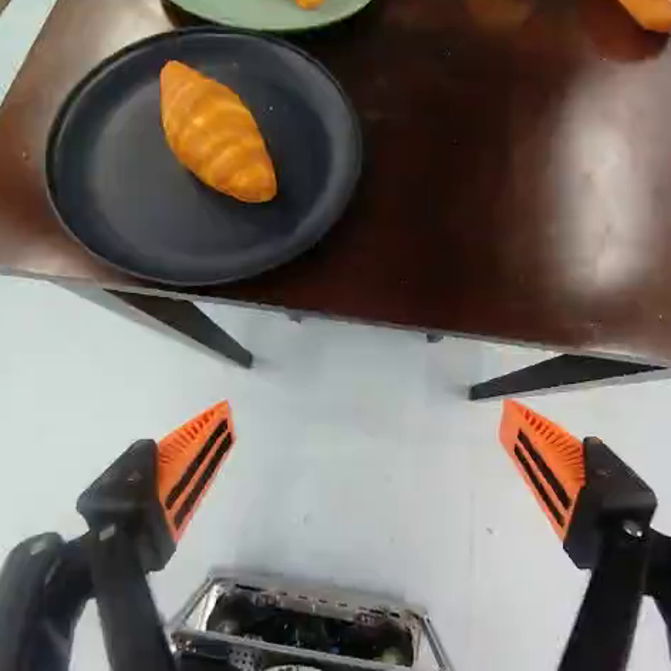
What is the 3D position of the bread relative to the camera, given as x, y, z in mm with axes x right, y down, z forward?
318, -365, 350
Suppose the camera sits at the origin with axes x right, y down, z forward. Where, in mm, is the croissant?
-112, -154, 244
